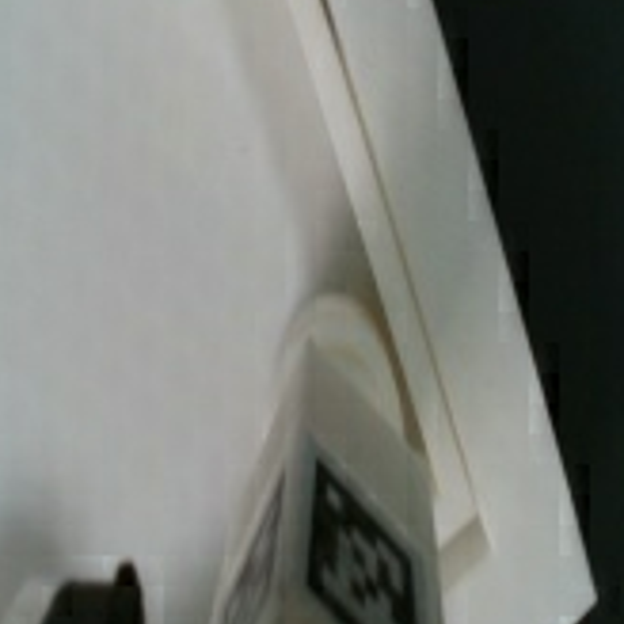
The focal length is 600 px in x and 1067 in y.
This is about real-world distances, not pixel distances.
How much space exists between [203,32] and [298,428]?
0.257 feet

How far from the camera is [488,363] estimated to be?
0.448 feet

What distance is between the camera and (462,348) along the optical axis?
13.6 cm

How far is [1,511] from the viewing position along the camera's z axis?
0.167 meters

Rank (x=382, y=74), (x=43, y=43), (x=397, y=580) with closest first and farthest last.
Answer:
1. (x=397, y=580)
2. (x=382, y=74)
3. (x=43, y=43)

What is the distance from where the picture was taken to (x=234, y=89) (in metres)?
0.157

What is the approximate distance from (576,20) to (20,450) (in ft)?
0.526

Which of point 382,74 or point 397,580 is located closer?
point 397,580

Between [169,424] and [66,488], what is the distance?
0.029 m

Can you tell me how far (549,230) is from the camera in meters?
0.160

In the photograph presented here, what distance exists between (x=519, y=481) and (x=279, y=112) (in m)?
0.079

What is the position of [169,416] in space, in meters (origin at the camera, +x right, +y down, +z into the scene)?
(-0.038, 0.016, 0.164)

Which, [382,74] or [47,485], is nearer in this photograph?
[382,74]

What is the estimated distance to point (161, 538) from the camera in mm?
166

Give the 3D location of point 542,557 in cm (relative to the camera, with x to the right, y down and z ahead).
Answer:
(5.5, 3.3, 14.1)

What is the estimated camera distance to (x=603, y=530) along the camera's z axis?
16.8 centimetres

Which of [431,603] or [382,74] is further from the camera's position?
[382,74]

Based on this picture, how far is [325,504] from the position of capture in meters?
0.095

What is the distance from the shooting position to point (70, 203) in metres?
0.160

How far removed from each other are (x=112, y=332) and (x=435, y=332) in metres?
0.085

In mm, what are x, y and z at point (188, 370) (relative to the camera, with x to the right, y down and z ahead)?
(-33, 9, 163)

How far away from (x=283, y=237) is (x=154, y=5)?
0.046 m

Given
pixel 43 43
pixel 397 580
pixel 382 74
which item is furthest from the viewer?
pixel 43 43
